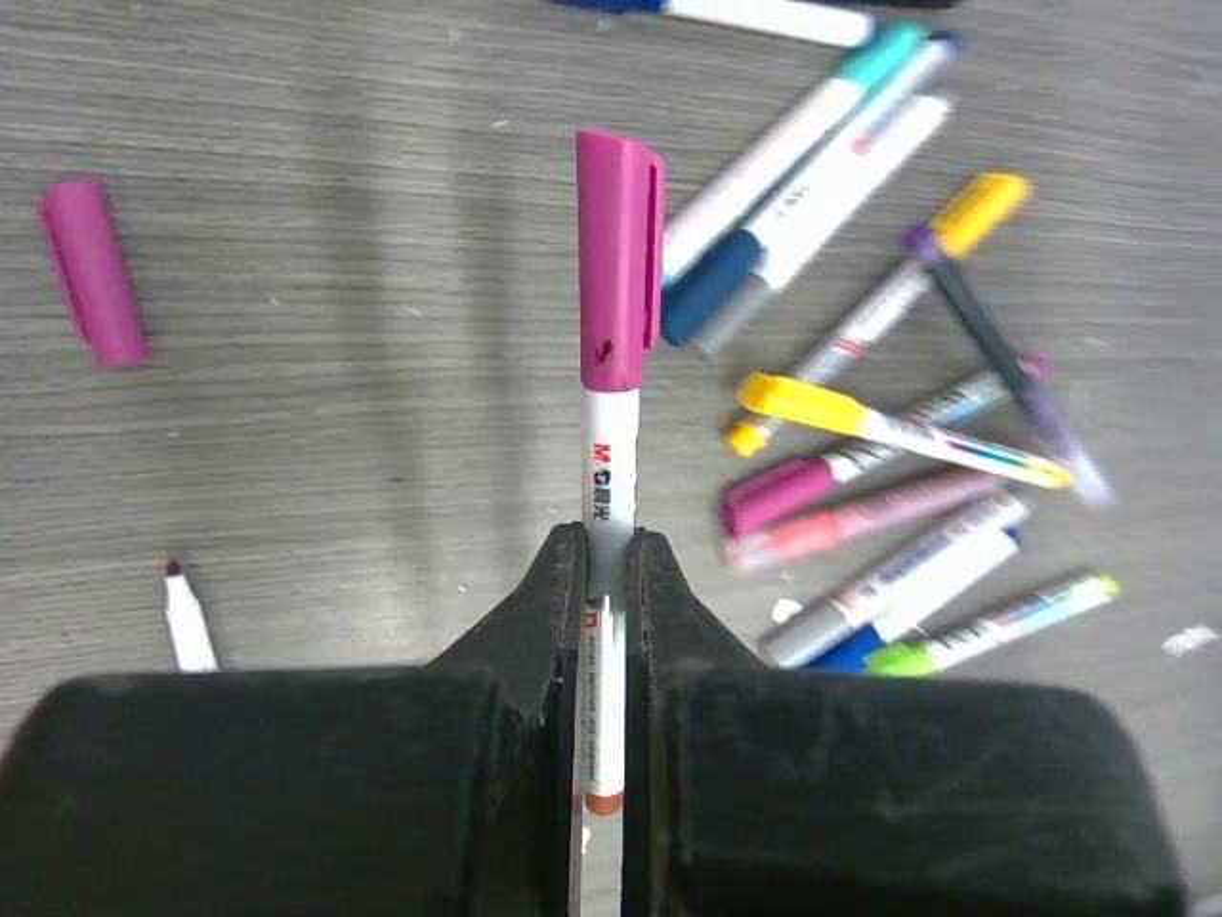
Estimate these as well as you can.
Work out whether the magenta cap at (79, 230) or the small plastic pen cap at (799, 402) is the more distant one.
1) the small plastic pen cap 2) the magenta cap
1)

Find the distance between the magenta cap at (79, 230) and the small plastic pen cap at (799, 402).
1) 35.9 cm 2) 10.2 cm 3) 19.2 cm 4) 67.3 cm
3)

Planning a pinch grasp on the magenta cap at (79, 230): how wide is it?
1) 5.8 cm 2) 2.9 cm 3) 1.5 cm
3)

